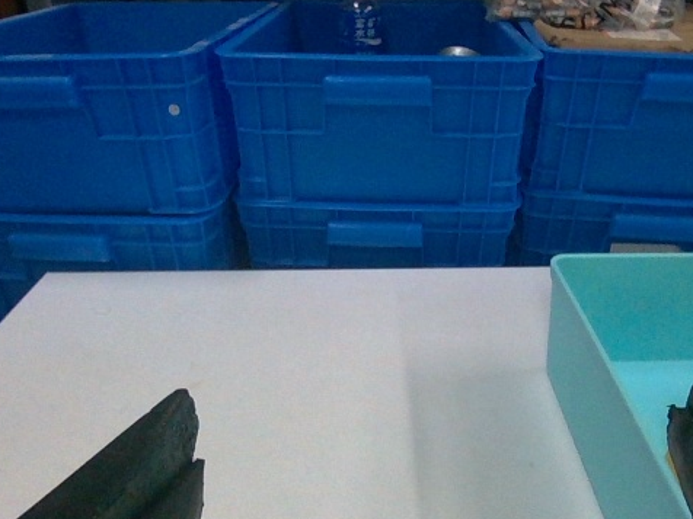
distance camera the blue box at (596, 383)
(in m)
0.341 metres
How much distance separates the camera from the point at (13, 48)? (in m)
0.734 metres
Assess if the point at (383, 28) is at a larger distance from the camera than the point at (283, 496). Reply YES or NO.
YES
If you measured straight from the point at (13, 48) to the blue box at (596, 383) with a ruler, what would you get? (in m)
0.747 metres
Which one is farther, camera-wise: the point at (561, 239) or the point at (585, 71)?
the point at (561, 239)
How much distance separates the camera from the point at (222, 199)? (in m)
0.626 metres
